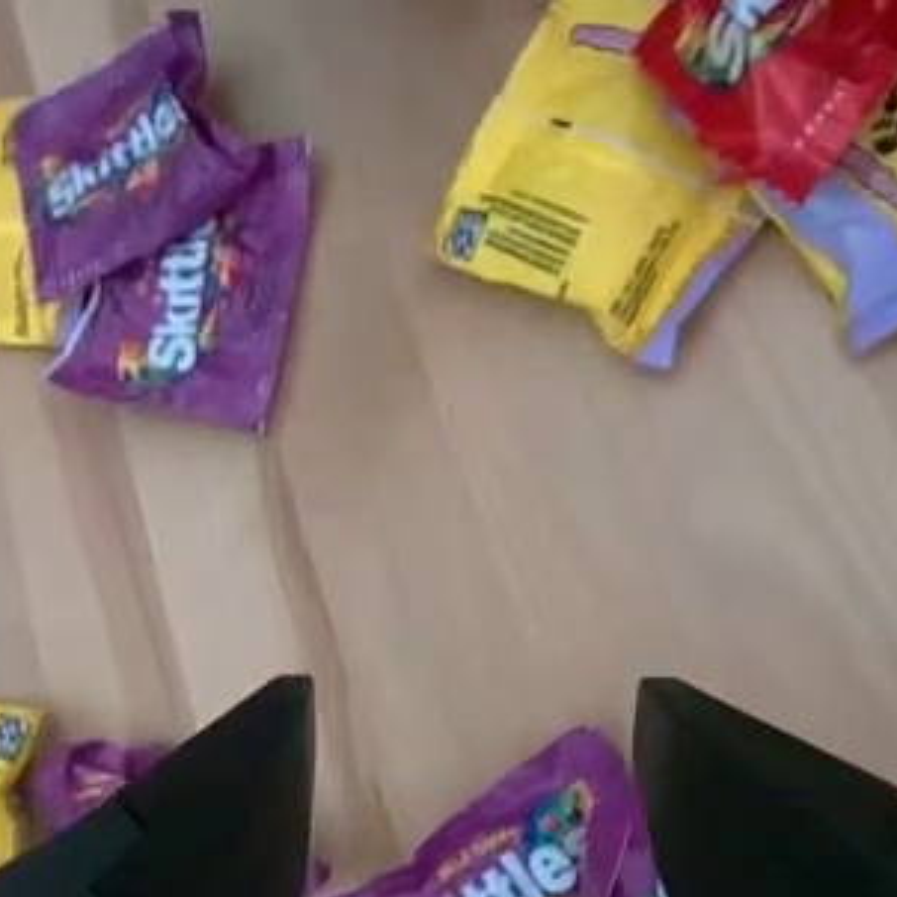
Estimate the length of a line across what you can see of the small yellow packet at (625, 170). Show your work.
True size ≈ 7.1 cm
Endpoints: (494, 103), (751, 234)
Apparent size = sqrt((751 - 494)^2 + (234 - 103)^2) = 288 px
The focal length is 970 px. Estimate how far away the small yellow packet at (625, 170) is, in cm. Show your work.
Distance = focal length * true size / apparent size = 970 * 7.1 / 288 = 23.9 cm
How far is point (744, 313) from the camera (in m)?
0.222
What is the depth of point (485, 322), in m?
0.247
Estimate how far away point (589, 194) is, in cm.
22.6
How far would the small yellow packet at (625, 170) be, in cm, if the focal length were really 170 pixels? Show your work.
Distance = focal length * true size / apparent size = 170 * 7.1 / 288 = 4.2 cm
